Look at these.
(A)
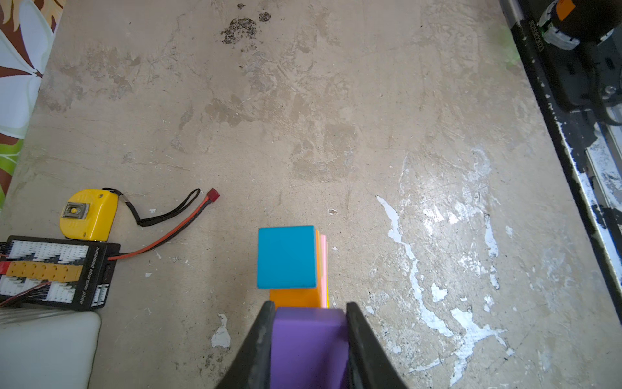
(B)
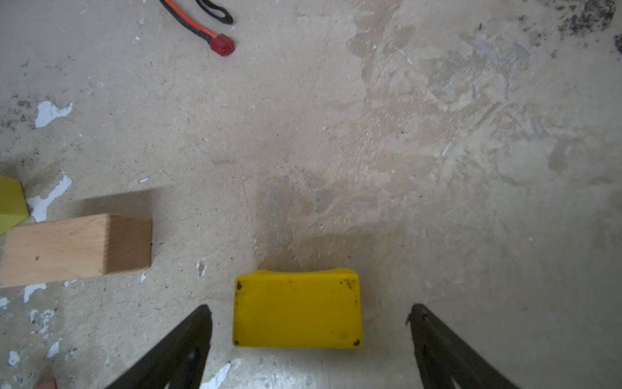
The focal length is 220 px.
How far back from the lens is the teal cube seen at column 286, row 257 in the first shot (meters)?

0.111

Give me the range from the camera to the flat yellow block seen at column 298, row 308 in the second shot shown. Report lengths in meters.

0.098

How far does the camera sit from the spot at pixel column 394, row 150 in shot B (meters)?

0.139

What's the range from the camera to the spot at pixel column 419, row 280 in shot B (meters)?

0.123

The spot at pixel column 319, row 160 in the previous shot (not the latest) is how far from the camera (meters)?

0.267

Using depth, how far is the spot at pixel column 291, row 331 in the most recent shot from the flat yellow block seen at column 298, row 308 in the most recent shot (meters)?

0.009

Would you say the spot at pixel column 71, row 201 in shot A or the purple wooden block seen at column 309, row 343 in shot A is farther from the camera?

spot at pixel column 71, row 201 in shot A

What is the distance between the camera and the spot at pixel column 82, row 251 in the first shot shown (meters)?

0.254

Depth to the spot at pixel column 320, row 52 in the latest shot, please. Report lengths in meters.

0.158

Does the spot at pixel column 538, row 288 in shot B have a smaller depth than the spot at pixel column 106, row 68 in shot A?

Yes.

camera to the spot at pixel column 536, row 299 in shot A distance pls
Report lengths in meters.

0.209

